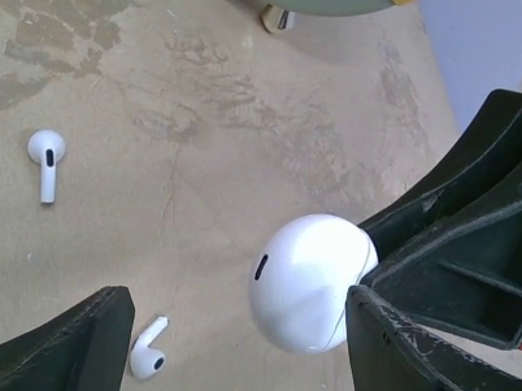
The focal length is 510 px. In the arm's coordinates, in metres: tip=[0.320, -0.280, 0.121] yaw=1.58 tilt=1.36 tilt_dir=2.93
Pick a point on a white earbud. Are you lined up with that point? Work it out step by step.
White earbud: pixel (321, 253)
Where the gripper would land if lowered vertically: (65, 344)
Error right in the picture ≈ 0.026 m
Error up in the picture ≈ 0.017 m
Picture right, in the arm's axes = (cos(yaw), sin(yaw)) = (cos(1.58), sin(1.58)) = (-0.009, 1.000)
Picture up, in the arm's axes = (-sin(yaw), cos(yaw)) = (-1.000, -0.009)
Move = error right × picture right + error up × picture up = 0.026 × (-0.009, 1.000) + 0.017 × (-1.000, -0.009) = (-0.017, 0.026) m
New position = tip + move = (0.320, -0.280) + (-0.017, 0.026) = (0.303, -0.254) m
Length of the move = √((-0.017)² + 0.026²) = 0.031 m
Lined up (within 0.02 m)? 0.031 ≥ 0.02, so no
